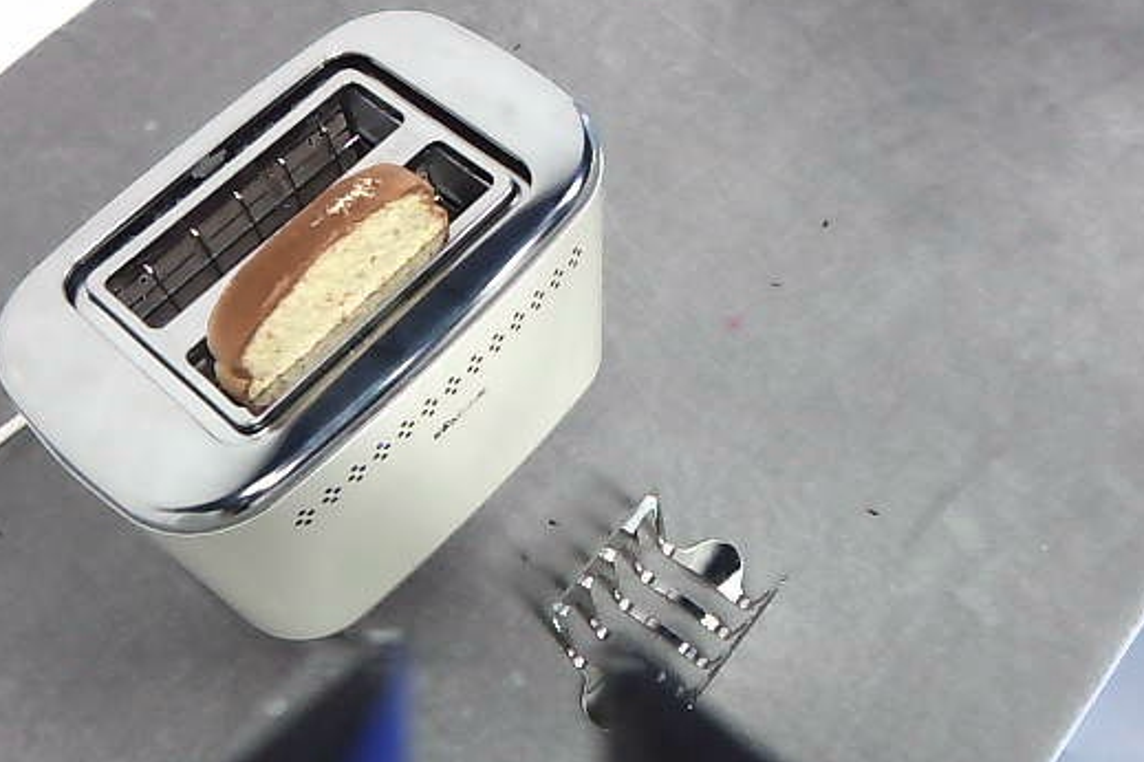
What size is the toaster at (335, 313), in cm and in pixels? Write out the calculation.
True size ≈ 25.0 cm
Endpoints: (122, 515), (568, 94)
Apparent size = √((568 − 122)² + (515 − 94)²) = 613 px
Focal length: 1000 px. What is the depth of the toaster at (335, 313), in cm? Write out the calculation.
Depth = focal length × true size / apparent size = 1000 × 25.0 / 613 = 40.8 cm
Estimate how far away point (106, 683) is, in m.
0.53
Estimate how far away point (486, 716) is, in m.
0.50
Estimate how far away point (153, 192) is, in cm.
42.7
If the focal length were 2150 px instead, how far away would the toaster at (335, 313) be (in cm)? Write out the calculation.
Depth = focal length × true size / apparent size = 2150 × 25.0 / 613 = 87.7 cm
